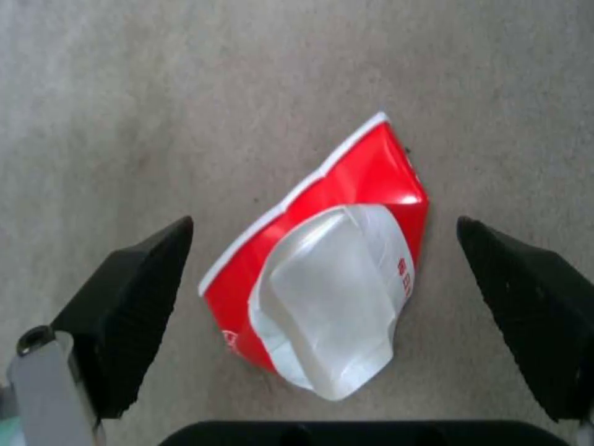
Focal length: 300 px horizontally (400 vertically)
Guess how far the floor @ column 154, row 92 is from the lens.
27.3cm
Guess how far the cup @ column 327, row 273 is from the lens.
16.0cm
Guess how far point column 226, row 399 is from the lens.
22.1cm
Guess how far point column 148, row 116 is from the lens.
27.2cm
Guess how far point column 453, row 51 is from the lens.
22.0cm
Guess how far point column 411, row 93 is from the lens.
22.2cm
